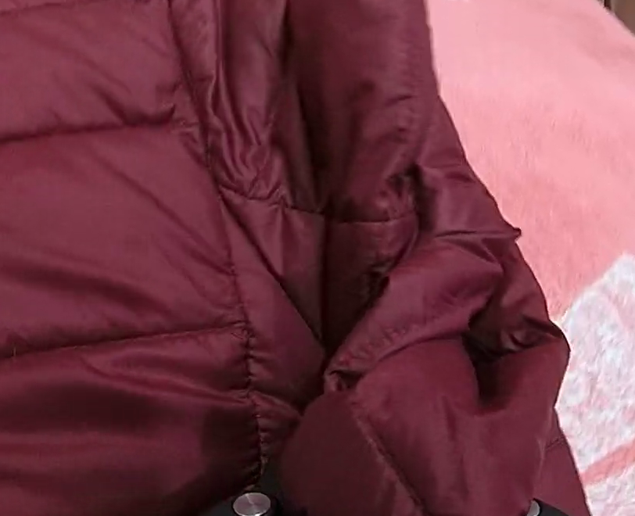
- Locate a sleeve and estimate the distance from the camera (inches). Don't guess: give N/A if it isn't shown.
- (410, 409), 3.4 inches
- Taking depth into account, what's the distance between the maroon puffer jacket at (19, 268) and the spot at (194, 496)? Don't guess: give N/A if it isn't shown.
- 3.8 inches
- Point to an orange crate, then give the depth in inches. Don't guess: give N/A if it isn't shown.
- N/A
- Estimate depth: the spot at (394, 446).
- 3.2 inches
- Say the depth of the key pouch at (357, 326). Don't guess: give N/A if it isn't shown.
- N/A
